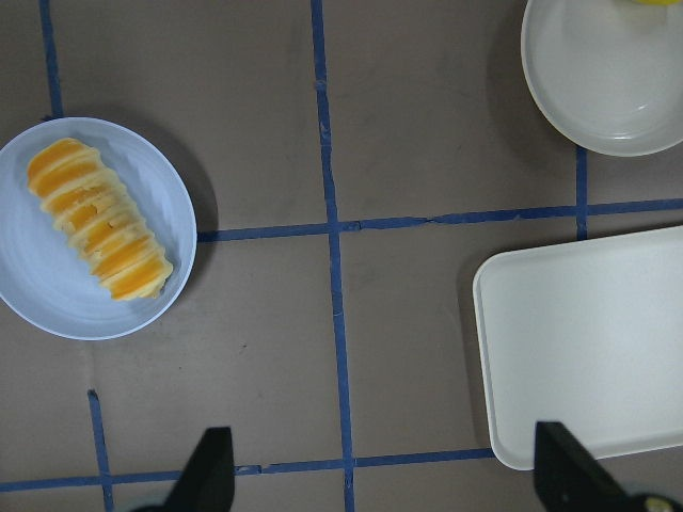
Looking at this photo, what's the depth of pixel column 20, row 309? 45.0 centimeters
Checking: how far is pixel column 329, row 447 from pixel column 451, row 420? 12.7 centimeters
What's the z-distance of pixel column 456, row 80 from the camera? 45.6 centimeters
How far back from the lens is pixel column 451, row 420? 49.9 centimeters
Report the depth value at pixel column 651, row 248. 47.8 centimeters
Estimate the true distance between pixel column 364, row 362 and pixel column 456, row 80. 28.3 centimeters
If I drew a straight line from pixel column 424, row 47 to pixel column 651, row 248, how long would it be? 29.2 centimeters
